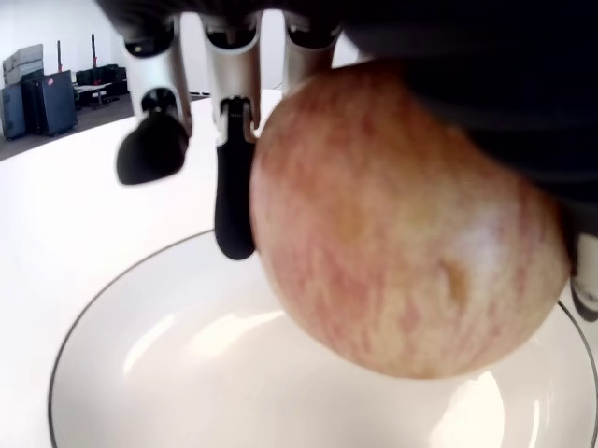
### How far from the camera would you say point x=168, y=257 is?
16.8 cm

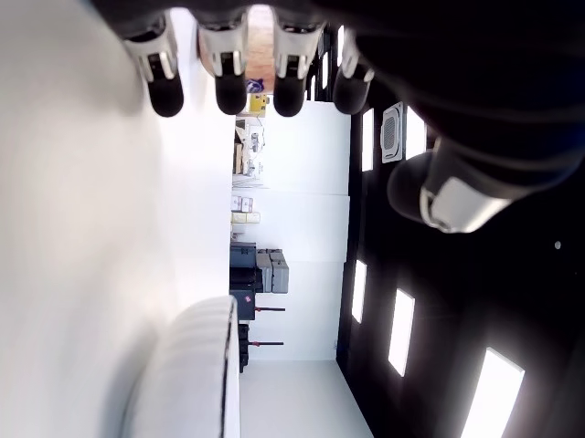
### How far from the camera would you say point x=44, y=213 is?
6.9 cm

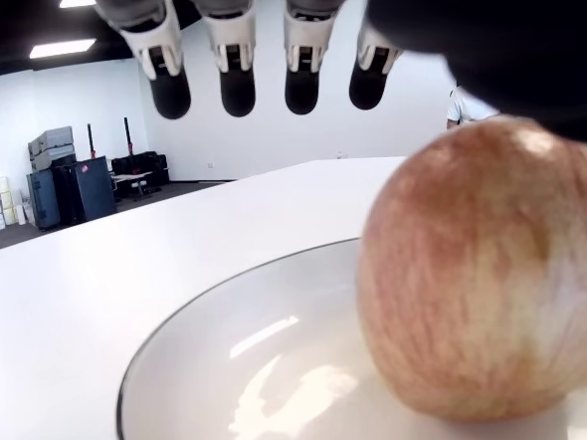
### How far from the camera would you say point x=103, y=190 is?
390.3 cm

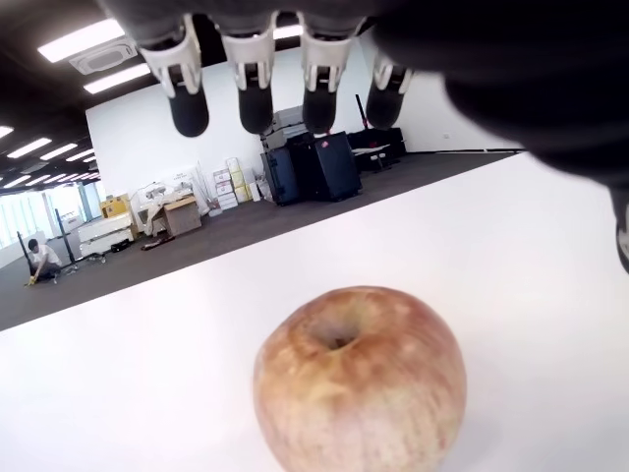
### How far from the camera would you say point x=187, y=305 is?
43.3 cm

